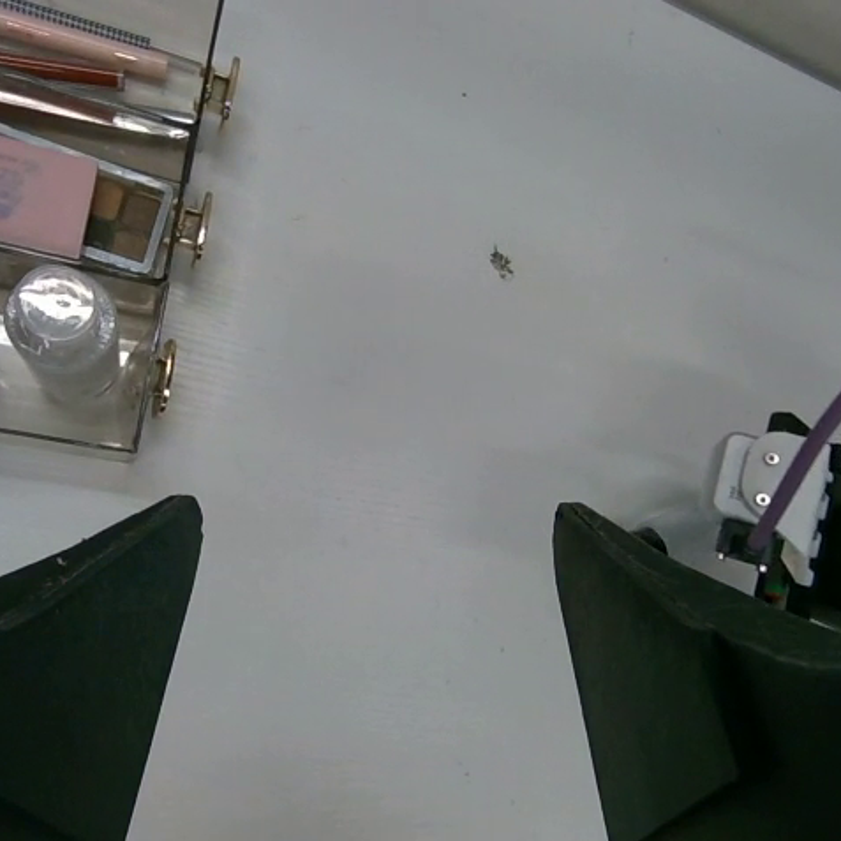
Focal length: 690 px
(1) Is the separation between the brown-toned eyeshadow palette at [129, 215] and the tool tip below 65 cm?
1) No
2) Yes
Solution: 2) Yes
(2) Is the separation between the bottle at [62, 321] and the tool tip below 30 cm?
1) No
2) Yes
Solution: 2) Yes
